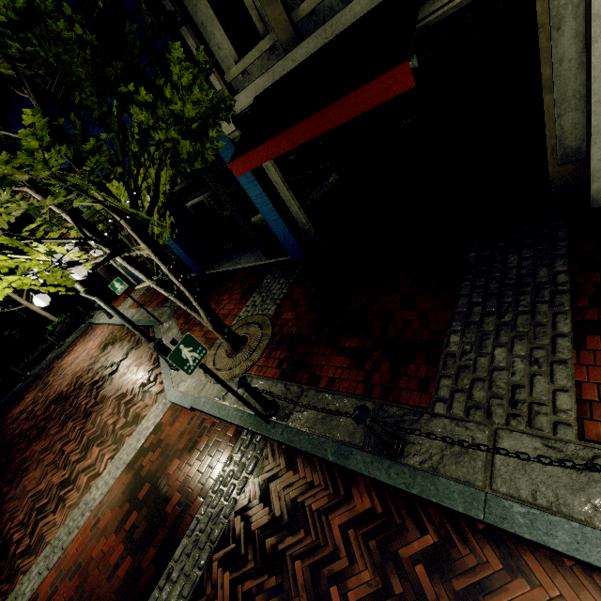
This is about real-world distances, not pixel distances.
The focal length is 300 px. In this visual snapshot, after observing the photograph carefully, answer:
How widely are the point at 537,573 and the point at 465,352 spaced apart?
2061 millimetres

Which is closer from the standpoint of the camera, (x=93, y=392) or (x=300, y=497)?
(x=300, y=497)

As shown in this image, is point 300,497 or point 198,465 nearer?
point 300,497

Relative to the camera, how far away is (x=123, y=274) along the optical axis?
671 inches

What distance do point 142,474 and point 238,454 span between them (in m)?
2.22

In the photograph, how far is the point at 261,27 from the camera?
16.0 ft

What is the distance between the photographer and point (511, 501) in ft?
8.48

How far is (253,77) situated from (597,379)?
6718 millimetres

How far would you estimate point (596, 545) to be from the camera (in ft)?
7.18

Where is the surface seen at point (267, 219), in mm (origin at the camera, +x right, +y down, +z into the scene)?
(-829, -2019, 7469)

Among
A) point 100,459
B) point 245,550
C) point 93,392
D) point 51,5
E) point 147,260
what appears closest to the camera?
point 51,5

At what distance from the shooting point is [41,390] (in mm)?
12125

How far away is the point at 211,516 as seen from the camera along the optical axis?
4.15m

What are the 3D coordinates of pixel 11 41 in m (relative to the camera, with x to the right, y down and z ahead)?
(-2.51, -2.25, 2.61)

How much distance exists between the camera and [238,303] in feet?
26.7

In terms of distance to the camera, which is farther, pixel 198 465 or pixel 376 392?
pixel 198 465

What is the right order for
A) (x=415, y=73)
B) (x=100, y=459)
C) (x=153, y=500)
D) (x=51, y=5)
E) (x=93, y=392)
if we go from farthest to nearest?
(x=93, y=392) > (x=100, y=459) > (x=153, y=500) > (x=415, y=73) > (x=51, y=5)

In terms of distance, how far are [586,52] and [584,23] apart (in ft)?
0.92

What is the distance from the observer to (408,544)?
113 inches

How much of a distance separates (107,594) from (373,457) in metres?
4.20

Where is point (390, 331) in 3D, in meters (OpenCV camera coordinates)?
(1.39, 0.49, 4.66)

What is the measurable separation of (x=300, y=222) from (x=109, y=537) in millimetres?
7098

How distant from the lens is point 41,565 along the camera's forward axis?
5168mm
